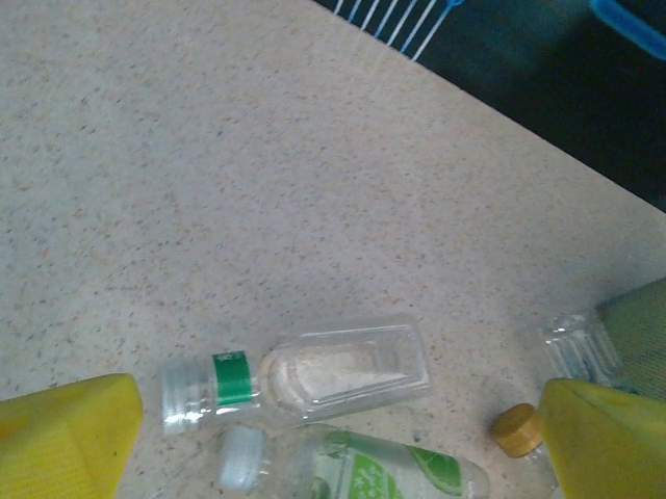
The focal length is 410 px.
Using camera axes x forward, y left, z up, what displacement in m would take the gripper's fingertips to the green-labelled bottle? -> (0.127, -0.016, -0.086)
